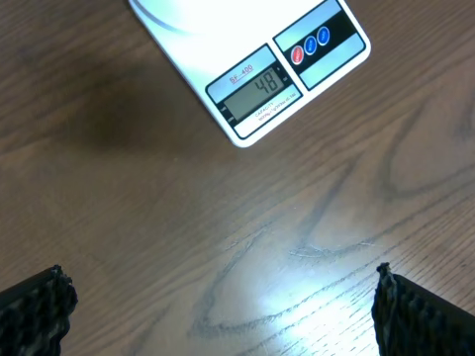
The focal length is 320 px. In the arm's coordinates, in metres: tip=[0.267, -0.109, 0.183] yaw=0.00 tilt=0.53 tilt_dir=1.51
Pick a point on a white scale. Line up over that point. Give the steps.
White scale: at (260, 52)
Spot straight below the gripper: (217, 233)
Offset right in the image: about 0.035 m
Offset up in the image: about 0.154 m
Image right, in the arm's axes = (cos(yaw), sin(yaw)) = (cos(0.00), sin(0.00)) = (1.000, 0.000)
Image up, in the arm's axes = (-sin(yaw), cos(yaw)) = (0.000, 1.000)
Move = offset right * image right + offset up * image up = 0.035 * (1.000, 0.000) + 0.154 * (0.000, 1.000) = (0.035, 0.154) m
New position = tip + move = (0.267, -0.109) + (0.035, 0.154) = (0.302, 0.045) m
Length of the move = sqrt(0.035^2 + 0.154^2) = 0.158 m
Lined up to begin with (within 0.02 m)? 0.158 >= 0.02, so no
